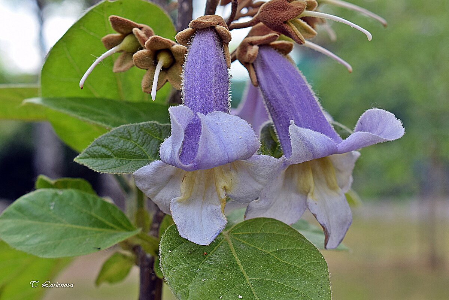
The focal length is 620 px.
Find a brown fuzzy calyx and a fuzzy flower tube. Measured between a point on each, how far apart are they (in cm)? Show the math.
Brown fuzzy calyx: at (254, 45), depth ~ 18.8 cm
Fuzzy flower tube: at (205, 144), depth ~ 14.7 cm
Difference across the image ~ 3.3 cm
Depth difference = 18.8 - 14.7 = 4.1 cm
Distance = sqrt(difference across the image**2 + depth difference**2) = sqrt(3.3**2 + 4.1**2) = 5.3 cm
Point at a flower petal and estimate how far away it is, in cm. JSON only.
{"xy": [210, 142], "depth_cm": 14.7}
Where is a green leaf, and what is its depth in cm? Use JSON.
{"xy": [105, 111], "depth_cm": 19.3}
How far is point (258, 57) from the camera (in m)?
0.189
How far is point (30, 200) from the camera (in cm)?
20.3
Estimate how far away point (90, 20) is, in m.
0.197
